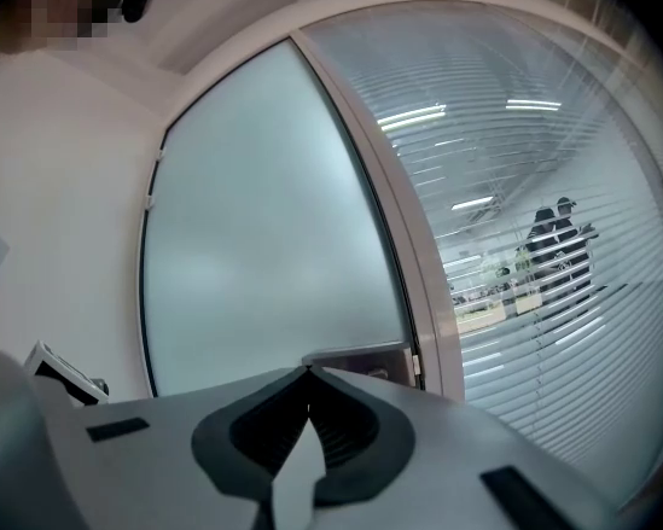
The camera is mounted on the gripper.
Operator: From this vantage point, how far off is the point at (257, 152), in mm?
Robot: 398
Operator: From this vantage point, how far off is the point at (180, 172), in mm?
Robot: 533
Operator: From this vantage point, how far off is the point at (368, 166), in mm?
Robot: 293
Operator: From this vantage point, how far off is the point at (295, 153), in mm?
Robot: 359
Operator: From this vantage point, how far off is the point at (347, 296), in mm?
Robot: 281
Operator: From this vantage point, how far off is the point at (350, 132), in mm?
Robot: 317
